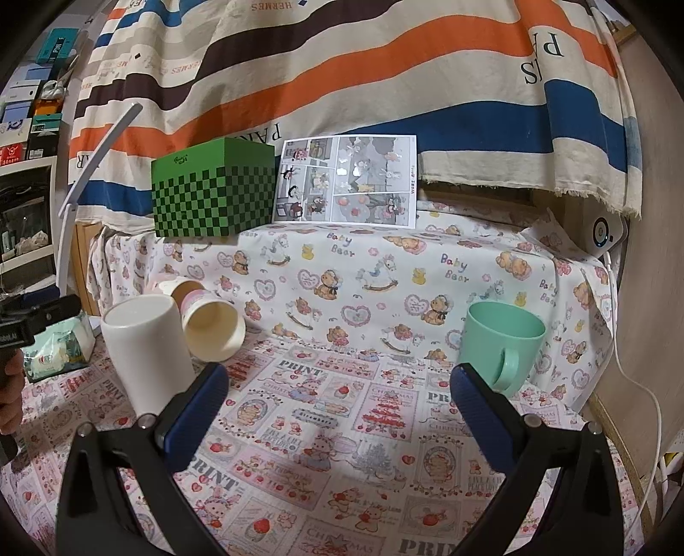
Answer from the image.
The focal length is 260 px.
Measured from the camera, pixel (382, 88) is 326 millimeters away.
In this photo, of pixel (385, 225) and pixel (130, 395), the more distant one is pixel (385, 225).
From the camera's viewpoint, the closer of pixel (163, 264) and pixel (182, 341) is pixel (182, 341).
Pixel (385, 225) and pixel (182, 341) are 302 millimeters apart.
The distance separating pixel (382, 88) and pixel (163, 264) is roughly 473 millimeters.
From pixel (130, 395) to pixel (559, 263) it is 458 millimeters.
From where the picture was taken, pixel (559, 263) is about 226 millimeters away.
